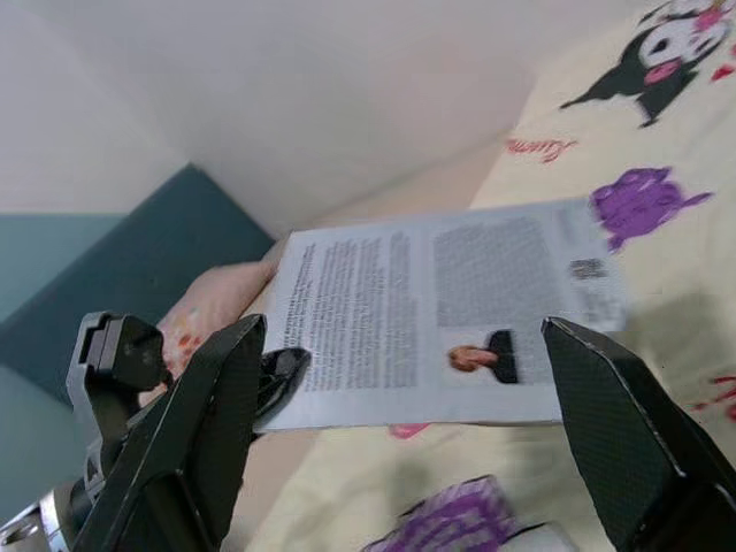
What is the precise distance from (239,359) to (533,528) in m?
0.25

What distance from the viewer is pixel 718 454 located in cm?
6.8

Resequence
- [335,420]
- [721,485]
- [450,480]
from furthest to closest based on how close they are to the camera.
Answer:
[450,480], [335,420], [721,485]

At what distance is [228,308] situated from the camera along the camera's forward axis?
1.02 metres

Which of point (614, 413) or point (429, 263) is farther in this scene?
point (429, 263)

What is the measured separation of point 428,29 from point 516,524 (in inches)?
31.01

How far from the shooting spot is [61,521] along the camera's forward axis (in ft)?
0.68

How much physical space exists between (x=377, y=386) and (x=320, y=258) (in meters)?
0.09

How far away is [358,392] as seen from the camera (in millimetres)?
215

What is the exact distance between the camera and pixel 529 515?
277mm

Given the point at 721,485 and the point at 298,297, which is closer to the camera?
the point at 721,485

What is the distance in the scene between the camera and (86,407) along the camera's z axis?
0.749 ft

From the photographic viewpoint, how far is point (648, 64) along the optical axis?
62.6 centimetres

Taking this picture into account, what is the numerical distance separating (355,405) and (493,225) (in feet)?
0.42

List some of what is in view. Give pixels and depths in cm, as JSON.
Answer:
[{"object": "book", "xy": [449, 312], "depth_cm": 23.5}]

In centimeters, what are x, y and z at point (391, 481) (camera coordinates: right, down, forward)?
(2.0, 18.0, 39.1)

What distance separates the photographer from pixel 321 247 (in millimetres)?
281

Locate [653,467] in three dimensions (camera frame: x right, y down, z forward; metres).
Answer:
(0.042, 0.030, 0.069)
